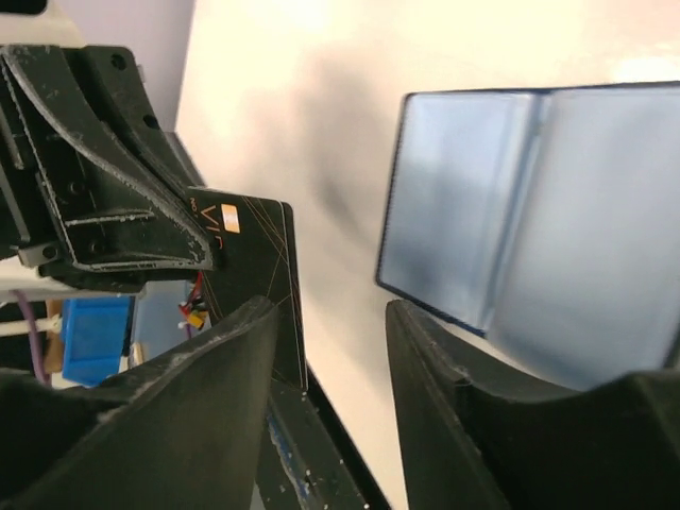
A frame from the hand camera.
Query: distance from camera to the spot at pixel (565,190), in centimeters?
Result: The distance from the camera to the spot at pixel (565,190) is 14.6 centimeters.
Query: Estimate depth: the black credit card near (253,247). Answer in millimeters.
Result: The black credit card near (253,247) sits 162 millimeters from the camera.
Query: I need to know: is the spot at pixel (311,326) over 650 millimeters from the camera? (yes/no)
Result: No.
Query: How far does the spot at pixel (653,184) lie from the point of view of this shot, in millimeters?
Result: From the lens, the spot at pixel (653,184) is about 127 millimeters away.
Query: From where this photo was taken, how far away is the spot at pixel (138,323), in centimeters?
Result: The distance from the camera to the spot at pixel (138,323) is 80.2 centimeters.
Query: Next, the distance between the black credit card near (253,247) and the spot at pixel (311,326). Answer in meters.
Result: From the black credit card near (253,247) to the spot at pixel (311,326) it is 0.140 meters.
